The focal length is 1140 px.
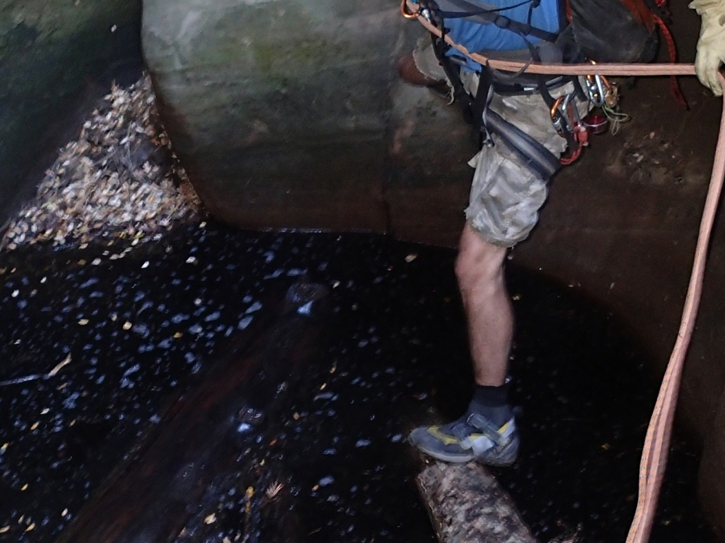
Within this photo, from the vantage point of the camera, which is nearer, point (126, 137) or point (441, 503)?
point (441, 503)

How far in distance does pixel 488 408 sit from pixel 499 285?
43cm

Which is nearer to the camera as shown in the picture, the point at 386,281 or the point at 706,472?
the point at 706,472

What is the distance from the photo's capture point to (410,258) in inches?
191

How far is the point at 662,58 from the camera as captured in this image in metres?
3.48

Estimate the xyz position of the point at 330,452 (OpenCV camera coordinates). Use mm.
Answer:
(-115, 633, 3932)

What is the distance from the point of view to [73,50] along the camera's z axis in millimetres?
5094

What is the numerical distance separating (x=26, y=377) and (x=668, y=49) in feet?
8.69

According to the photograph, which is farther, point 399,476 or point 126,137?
point 126,137

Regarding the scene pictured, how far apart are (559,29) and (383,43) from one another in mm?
1567

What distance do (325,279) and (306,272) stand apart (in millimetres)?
101

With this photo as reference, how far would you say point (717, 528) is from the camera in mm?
3460

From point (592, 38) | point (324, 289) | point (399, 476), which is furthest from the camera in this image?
point (324, 289)

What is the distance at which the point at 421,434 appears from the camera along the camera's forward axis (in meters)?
3.83

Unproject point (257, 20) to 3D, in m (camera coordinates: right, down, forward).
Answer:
(-0.44, -1.04, 4.78)

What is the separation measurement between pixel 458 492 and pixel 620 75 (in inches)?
53.3

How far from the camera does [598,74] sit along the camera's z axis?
10.8 feet

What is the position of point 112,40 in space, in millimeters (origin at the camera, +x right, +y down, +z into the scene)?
(-1163, -1067, 5249)

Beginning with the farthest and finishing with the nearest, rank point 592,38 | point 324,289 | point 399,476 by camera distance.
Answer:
point 324,289
point 399,476
point 592,38

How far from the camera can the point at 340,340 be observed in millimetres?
4422

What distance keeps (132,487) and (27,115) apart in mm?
1990

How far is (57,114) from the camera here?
5145 mm

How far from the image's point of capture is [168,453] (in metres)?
3.95
